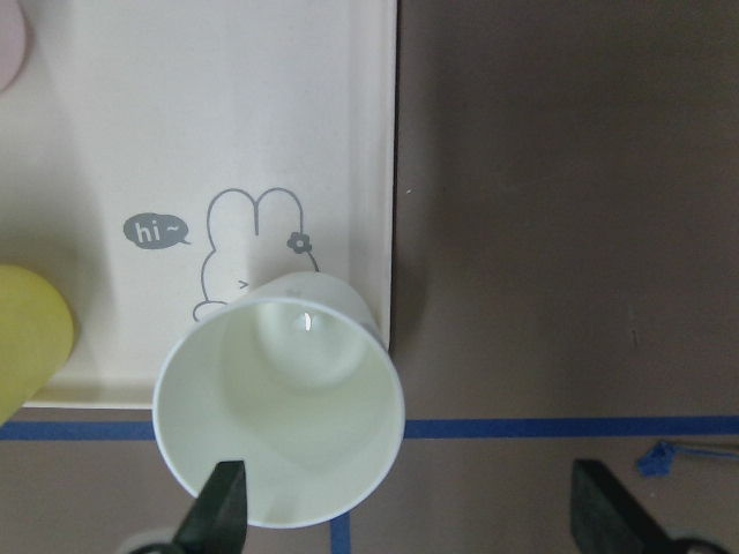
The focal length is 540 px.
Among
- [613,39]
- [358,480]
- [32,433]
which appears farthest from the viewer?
[32,433]

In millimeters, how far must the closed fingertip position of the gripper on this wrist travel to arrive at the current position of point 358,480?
22

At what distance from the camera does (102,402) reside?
0.248 m

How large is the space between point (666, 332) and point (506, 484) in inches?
4.12

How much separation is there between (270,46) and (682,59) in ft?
0.553

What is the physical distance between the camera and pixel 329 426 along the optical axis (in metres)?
0.214

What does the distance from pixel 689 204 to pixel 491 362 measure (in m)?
0.111

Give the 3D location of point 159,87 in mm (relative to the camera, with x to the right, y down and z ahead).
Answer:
(-88, -79, 221)

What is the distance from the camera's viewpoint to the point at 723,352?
248 millimetres

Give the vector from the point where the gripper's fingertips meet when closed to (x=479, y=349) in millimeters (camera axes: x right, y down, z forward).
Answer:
(37, -25, 88)

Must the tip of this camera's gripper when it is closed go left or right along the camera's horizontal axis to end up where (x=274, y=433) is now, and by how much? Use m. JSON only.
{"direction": "left", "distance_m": 0.051}

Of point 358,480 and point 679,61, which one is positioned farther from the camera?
point 679,61

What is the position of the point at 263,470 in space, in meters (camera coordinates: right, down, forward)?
(-0.038, 0.068, 0.190)

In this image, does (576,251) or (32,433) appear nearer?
(576,251)

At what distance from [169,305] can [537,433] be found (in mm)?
183

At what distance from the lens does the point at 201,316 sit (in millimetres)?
244

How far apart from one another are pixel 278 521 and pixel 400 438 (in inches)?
1.91

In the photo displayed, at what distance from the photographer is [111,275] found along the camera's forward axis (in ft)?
0.785

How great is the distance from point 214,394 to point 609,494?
13.5cm

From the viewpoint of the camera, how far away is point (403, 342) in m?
0.248

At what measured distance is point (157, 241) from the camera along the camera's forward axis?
9.28 inches

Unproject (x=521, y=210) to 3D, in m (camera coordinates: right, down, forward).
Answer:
(0.065, -0.030, 0.233)

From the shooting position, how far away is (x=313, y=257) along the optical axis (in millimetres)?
237

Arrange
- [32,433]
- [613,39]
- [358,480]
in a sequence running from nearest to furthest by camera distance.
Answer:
[358,480] → [613,39] → [32,433]

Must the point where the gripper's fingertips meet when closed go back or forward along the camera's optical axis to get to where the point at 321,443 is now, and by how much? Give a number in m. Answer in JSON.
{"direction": "forward", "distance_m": 0.044}

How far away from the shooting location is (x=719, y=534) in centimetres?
27.0
